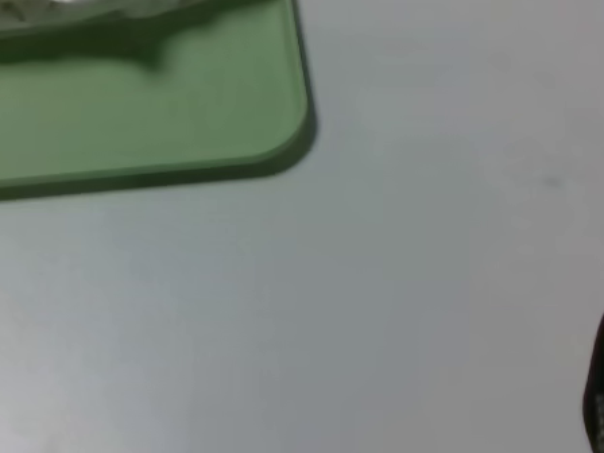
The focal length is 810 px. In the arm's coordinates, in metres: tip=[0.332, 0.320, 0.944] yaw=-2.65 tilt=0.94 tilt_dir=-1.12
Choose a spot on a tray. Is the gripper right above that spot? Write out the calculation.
Tray: at (49, 127)
Where the gripper would land: below the image
Offset right in the image ≈ -0.078 m
Offset up in the image ≈ 0.198 m
Image right, in the arm's axes = (cos(yaw), sin(yaw)) = (cos(-2.65), sin(-2.65)) = (-0.882, -0.472)
Image up, in the arm's axes = (-sin(yaw), cos(yaw)) = (0.472, -0.882)
Move = offset right · image right + offset up · image up = -0.078 · (-0.882, -0.472) + 0.198 · (0.472, -0.882) = (0.162, -0.138) m
Target = tip + move = (0.332, 0.320) + (0.162, -0.138) = (0.494, 0.182) m
Length of the move = √(0.162² + (-0.138)²) = 0.213 m
Lined up (within 0.02 m)? 0.213 ≥ 0.02, so no
